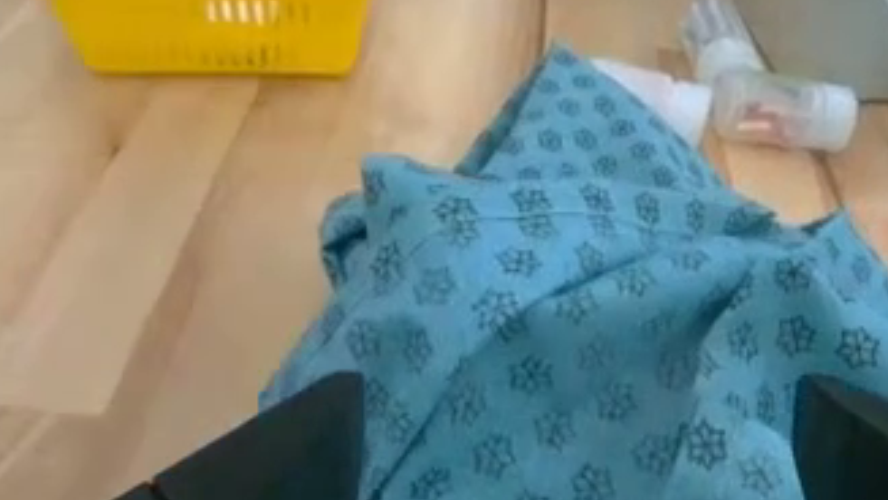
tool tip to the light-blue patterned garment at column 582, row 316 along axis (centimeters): 7.3
